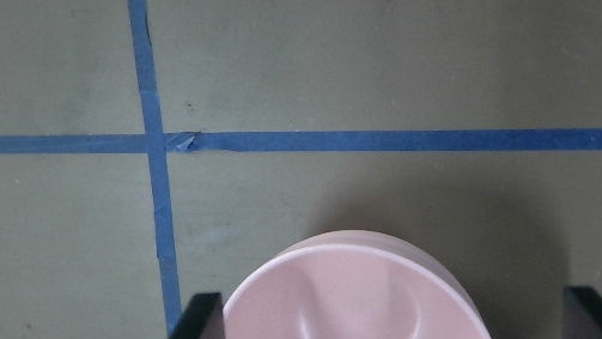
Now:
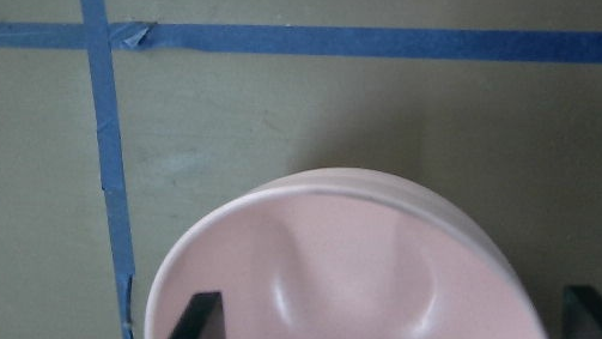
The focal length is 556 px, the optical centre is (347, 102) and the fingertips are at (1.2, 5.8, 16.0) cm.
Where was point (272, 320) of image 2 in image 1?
out of view
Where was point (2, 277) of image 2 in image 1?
[73, 332]
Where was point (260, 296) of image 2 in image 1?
[289, 330]
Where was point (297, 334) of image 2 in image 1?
out of view
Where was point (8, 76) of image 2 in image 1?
[86, 174]
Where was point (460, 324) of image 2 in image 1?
out of view
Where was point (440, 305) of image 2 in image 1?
[423, 330]
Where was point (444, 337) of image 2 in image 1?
out of view
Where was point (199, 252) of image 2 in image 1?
[245, 299]
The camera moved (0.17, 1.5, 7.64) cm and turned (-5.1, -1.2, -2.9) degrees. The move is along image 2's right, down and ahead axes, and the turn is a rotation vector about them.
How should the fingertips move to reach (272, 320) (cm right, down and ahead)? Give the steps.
In image 1: out of view, so can't triangulate
Depth ≈ 20.8 cm
Right of the camera = (x - centre x) * depth / focal length = (272 - 347) * 20.8 / 556 = -2.8 cm
Down from the camera = (y - centre y) * depth / focal length = (320 - 102) * 20.8 / 556 = 8.2 cm
Offset = (right, down, depth) - fingertips = (-2.8, 8.2, 20.8) - (1.2, 5.8, 16.0) = (-4.0, 2.4, 4.8) cm
Between the fingers? no
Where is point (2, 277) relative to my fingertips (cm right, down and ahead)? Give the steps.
In image 1: (73, 332)
Lens distortion: small
Corrected for the turn = (73, 332) rotated by (5.1, 1.2, 2.9) degrees = (86, 261)
Parallax in x = 86 - 2 = 84 px
Pixels from centre = 86 - 347 = -261 px
Depth = (focal length * move right - pixels from centre * move ahead) / parallax = (556 * 0.17 - (-261) * 7.64) / 84 = (94.52 - (-1994.04)) / 84 = 2088.56 / 84 = 24.9 cm
Right of the camera = (x - centre x) * depth / focal length = (2 - 347) * 24.9 / 556 = -15.5 cm
Down from the camera = (y - centre y) * depth / focal length = (277 - 102) * 24.9 / 556 = 7.8 cm
Offset = (right, down, depth) - fingertips = (-15.5, 7.8, 24.9) - (1.2, 5.8, 16.0) = (-16.7, 2.0, 8.9) cm
Between the fingers? no
